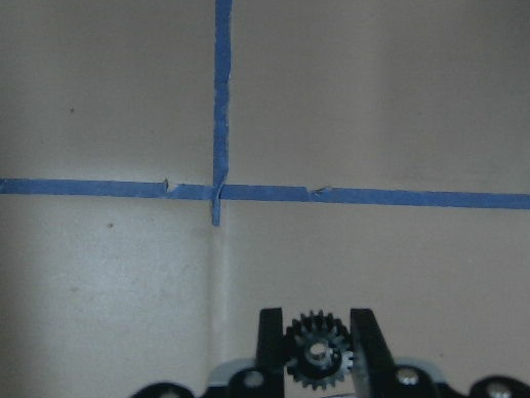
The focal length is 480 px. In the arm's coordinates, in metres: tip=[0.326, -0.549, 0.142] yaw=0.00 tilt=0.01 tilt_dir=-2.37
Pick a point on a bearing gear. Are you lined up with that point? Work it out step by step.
Bearing gear: at (323, 331)
Spot straight below the gripper: (301, 228)
Error right in the picture ≈ 0.001 m
Error up in the picture ≈ 0.011 m (measured parallel to the ground, though from here the point appears below the landing spot)
Picture right, in the arm's axes = (cos(yaw), sin(yaw)) = (cos(0.00), sin(0.00)) = (1.000, 0.000)
Picture up, in the arm's axes = (-sin(yaw), cos(yaw)) = (0.000, 1.000)
Move = error right × picture right + error up × picture up = 0.001 × (1.000, 0.000) + 0.011 × (0.000, 1.000) = (0.001, 0.011) m
Target = tip + move = (0.326, -0.549) + (0.001, 0.011) = (0.327, -0.538) m
Length of the move = √(0.001² + 0.011²) = 0.011 m
Lined up (within 0.02 m)? 0.011 < 0.02, so yes
